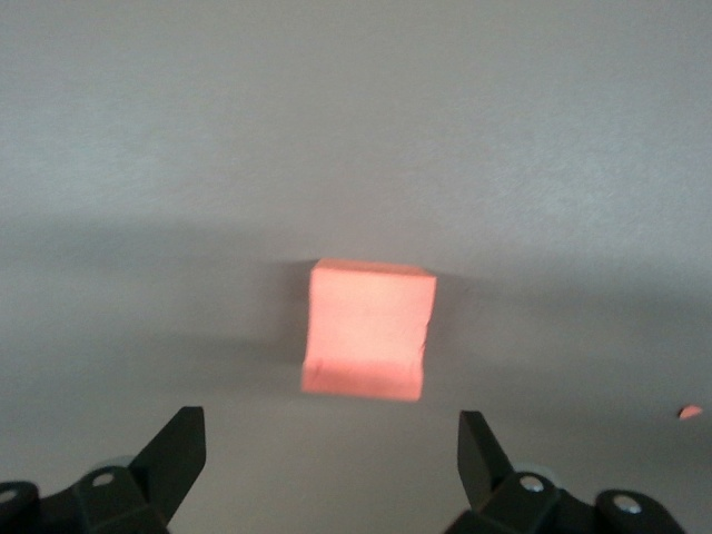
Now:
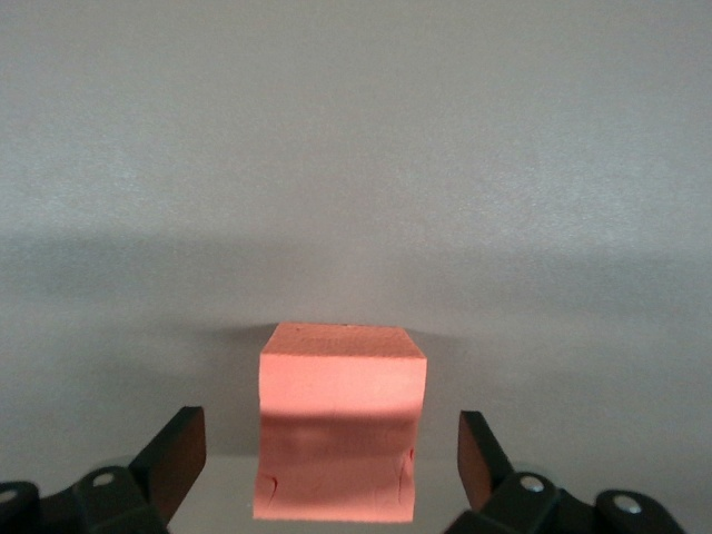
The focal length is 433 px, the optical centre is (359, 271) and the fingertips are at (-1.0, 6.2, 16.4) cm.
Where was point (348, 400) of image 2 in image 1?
[375, 306]
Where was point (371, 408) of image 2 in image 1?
[393, 313]
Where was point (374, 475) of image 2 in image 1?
[393, 363]
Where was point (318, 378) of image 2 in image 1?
[354, 289]
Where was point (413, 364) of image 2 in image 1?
[426, 281]
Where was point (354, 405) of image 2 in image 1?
[380, 310]
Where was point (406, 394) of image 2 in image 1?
[420, 303]
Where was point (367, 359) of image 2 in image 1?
[390, 277]
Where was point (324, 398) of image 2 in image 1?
[357, 304]
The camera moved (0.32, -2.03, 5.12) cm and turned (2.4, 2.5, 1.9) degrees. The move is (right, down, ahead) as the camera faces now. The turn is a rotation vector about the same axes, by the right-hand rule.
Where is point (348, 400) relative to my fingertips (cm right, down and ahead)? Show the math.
Match in image 1: (375, 306)
Lens distortion: small
Corrected for the turn = (375, 306) rotated by (-2.4, -2.5, -1.9) degrees = (358, 324)
Parallax in y = 324 - 400 = -76 px
Pixels from centre = 324 - 271 = 53 px
Depth = (focal length · move down - pixels from centre · move ahead) / parallax = (433 · (-2.03) - 53 · 5.12) / (-76) = (-878.99 - 271.36) / (-76) = -1150.35 / (-76) = 15.1 cm
Right of the camera = (x - centre x) · depth / focal length = (348 - 359) · 15.1 / 433 = -0.4 cm
Down from the camera = (y - centre y) · depth / focal length = (400 - 271) · 15.1 / 433 = 4.5 cm
Offset = (right, down, depth) - fingertips = (-0.4, 4.5, 15.1) - (-1.0, 6.2, 16.4) = (0.6, -1.7, -1.3) cm
Between the fingers? no
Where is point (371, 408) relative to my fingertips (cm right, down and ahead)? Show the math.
Match in image 1: (393, 313)
Lens distortion: small
Corrected for the turn = (393, 313) rotated by (-2.4, -2.5, -1.9) degrees = (376, 330)
Parallax in y = 330 - 408 = -78 px
Pixels from centre = 330 - 271 = 59 px
Depth = (focal length · move down - pixels from centre · move ahead) / parallax = (433 · (-2.03) - 59 · 5.12) / (-78) = (-878.99 - 302.08) / (-78) = -1181.07 / (-78) = 15.1 cm
Right of the camera = (x - centre x) · depth / focal length = (371 - 359) · 15.1 / 433 = 0.4 cm
Down from the camera = (y - centre y) · depth / focal length = (408 - 271) · 15.1 / 433 = 4.8 cm
Offset = (right, down, depth) - fingertips = (0.4, 4.8, 15.1) - (-1.0, 6.2, 16.4) = (1.4, -1.4, -1.3) cm
Between the fingers? maybe
